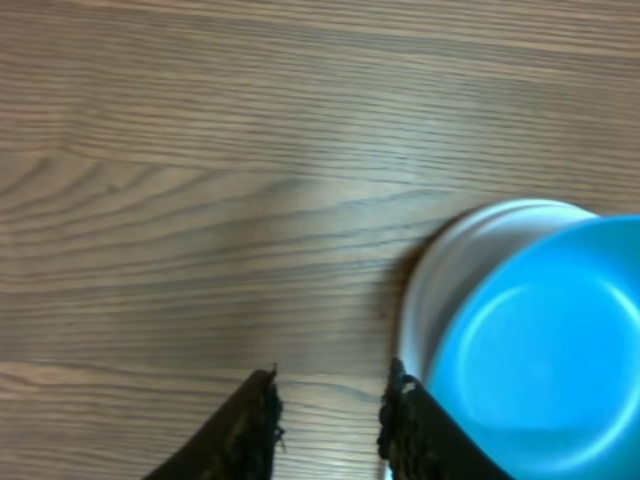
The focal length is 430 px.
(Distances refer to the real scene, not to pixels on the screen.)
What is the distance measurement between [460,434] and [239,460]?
0.034 meters

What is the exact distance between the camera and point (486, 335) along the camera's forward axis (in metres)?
0.227

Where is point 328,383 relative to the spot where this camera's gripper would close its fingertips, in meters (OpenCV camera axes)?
(0.002, 0.055, 0.172)

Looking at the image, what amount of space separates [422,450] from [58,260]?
258 mm

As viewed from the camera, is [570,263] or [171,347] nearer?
[570,263]

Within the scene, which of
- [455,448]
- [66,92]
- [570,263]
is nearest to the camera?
[455,448]

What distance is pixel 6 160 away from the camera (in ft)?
0.844

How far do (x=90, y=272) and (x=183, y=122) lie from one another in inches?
4.12

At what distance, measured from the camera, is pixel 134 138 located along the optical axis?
259mm

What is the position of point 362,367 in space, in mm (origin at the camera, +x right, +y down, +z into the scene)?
(26, 79, 268)

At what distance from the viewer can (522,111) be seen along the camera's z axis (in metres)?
0.265

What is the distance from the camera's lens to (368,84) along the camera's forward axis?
10.32 inches

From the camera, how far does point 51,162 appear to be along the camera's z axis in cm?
25.8

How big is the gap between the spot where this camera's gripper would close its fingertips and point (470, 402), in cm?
16.2

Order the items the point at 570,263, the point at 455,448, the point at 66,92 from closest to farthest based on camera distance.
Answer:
the point at 455,448, the point at 570,263, the point at 66,92

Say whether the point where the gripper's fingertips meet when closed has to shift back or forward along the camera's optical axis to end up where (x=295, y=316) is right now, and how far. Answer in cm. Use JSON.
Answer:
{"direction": "forward", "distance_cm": 17.0}

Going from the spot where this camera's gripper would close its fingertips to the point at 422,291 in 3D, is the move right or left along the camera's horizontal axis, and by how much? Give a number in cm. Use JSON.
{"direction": "right", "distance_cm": 5.4}

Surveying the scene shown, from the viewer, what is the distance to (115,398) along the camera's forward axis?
0.864ft

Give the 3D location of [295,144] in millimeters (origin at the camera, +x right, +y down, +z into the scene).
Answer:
(-15, -57, 262)

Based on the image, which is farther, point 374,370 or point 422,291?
point 374,370

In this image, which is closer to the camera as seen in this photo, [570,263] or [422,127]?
[570,263]

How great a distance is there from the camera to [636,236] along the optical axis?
7.45 inches

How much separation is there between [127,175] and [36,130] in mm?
57

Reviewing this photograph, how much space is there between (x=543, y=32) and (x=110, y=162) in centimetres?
27.6

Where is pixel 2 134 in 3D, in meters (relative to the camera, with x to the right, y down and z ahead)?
(-0.184, -0.061, 0.257)

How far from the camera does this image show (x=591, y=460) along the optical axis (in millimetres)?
223

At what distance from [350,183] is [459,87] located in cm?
9.0
